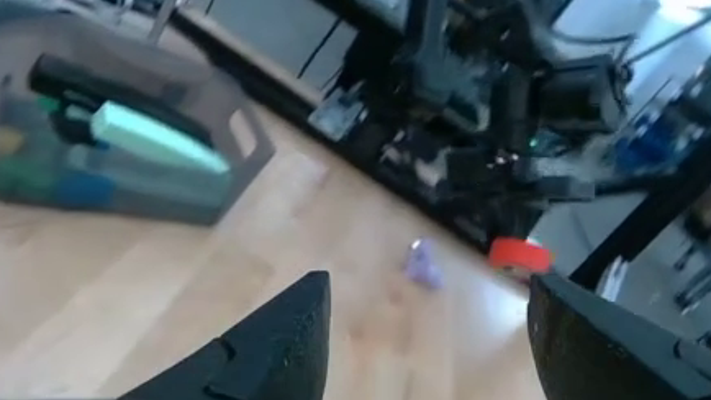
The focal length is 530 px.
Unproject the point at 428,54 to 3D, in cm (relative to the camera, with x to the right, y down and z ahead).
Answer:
(8.7, -17.2, 62.6)

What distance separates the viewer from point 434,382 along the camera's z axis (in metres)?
0.451

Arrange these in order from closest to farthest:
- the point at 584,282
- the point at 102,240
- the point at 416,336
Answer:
the point at 102,240 → the point at 416,336 → the point at 584,282

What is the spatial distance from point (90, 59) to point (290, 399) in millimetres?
434

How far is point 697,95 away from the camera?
4.119m

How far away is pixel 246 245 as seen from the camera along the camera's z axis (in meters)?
0.455

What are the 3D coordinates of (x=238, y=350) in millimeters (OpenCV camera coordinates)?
(-16, 20, 72)

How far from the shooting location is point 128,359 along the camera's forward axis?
12.28 inches

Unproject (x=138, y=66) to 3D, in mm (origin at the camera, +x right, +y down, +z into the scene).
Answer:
(-185, -114, 457)

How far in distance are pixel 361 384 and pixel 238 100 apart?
10.54 inches

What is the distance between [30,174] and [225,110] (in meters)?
0.185

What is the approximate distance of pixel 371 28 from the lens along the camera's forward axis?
964mm

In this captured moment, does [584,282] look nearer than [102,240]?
No

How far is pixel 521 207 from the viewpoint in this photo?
0.547 metres

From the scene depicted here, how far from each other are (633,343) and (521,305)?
0.634 metres

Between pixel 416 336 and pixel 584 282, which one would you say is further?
pixel 584 282

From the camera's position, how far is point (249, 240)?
0.462m

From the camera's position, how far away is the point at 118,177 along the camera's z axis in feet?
1.220

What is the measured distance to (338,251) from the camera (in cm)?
52.8

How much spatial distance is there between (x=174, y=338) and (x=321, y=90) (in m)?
0.537

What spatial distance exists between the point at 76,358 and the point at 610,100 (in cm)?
49.0

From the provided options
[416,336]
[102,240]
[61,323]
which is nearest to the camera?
[61,323]

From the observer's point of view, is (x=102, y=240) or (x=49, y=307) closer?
(x=49, y=307)
